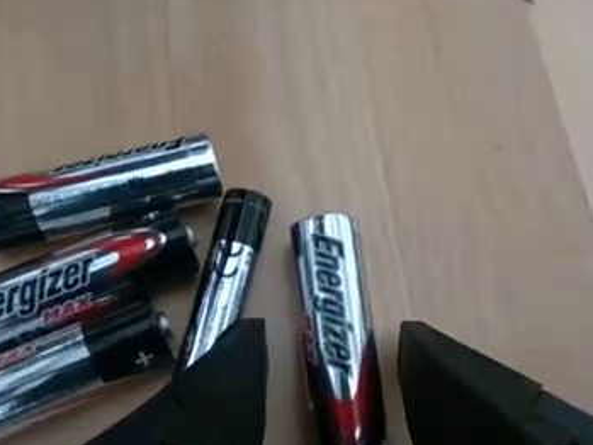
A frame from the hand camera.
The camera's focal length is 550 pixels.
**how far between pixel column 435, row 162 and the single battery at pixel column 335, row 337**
5.0 centimetres

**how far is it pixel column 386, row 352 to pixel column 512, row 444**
4.7 centimetres

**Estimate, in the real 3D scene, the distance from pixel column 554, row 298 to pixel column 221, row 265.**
7.2 centimetres

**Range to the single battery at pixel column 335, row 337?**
10.2 centimetres

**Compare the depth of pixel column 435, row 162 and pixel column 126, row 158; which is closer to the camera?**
pixel column 126, row 158

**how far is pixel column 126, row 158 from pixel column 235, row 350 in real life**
4.5 centimetres

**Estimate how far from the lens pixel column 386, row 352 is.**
11.0 centimetres

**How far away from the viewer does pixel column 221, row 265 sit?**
10.4 centimetres

